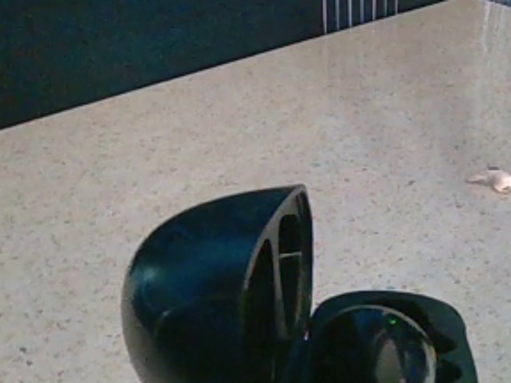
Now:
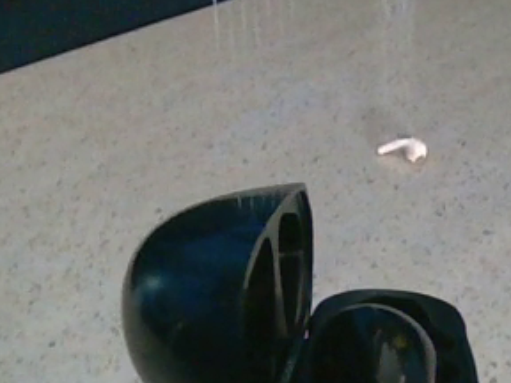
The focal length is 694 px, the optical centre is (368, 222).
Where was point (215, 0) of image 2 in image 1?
[326, 32]
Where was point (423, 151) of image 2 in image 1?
[509, 182]
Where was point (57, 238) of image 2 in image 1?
hidden
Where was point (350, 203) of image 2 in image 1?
[439, 224]
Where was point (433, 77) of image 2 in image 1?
out of view
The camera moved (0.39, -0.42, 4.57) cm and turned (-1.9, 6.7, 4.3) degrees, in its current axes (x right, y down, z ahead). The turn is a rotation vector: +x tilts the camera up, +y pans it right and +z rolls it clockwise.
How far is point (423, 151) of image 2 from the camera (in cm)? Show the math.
In image 1: (509, 182)
Lens distortion: small
With the camera's turn undone = (509, 182) rotated by (1.9, -6.7, -4.3) degrees = (422, 152)
Shift in x = 422 − 423 = -1 px, too small to triangulate
Depth ≈ 45.4 cm
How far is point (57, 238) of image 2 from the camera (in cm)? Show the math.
In image 1: hidden, so can't triangulate
Depth ≈ 38.6 cm
